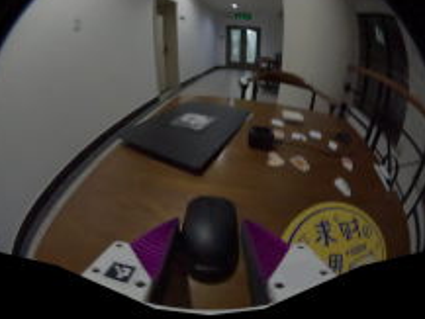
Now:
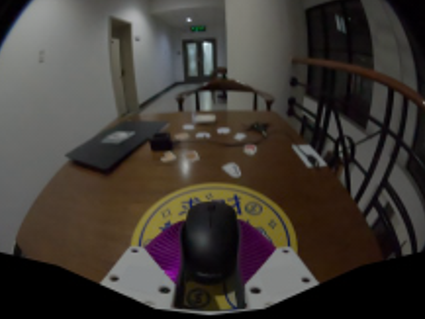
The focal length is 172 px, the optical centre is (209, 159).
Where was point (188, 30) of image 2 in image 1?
[233, 16]
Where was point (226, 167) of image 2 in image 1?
[336, 182]
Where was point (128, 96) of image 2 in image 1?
[169, 74]
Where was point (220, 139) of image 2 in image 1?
[317, 145]
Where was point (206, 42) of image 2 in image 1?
[250, 30]
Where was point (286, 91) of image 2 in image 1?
[340, 95]
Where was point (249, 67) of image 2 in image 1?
[307, 64]
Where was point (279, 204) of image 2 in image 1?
[378, 227]
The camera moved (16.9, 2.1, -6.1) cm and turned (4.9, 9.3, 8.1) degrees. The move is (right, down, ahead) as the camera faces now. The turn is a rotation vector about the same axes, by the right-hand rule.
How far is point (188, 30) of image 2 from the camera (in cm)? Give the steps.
Same point in image 1: (233, 16)
Lens distortion: too large to triangulate
Estimated depth ≈ 516.8 cm
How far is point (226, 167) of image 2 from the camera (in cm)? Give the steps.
Same point in image 1: (336, 182)
Lens distortion: too large to triangulate
Estimated depth ≈ 34.7 cm
